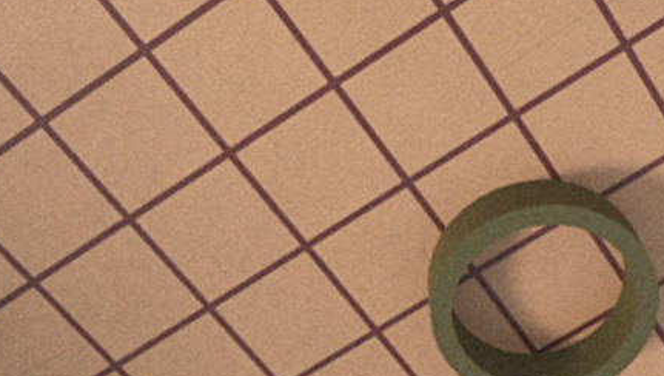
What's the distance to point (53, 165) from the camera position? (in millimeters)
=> 378 mm
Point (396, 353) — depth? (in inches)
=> 16.1 in
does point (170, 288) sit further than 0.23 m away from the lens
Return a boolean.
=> true
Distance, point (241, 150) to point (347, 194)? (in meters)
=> 0.046 m
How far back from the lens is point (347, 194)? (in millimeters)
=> 377 mm
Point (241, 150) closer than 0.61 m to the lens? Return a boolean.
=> true
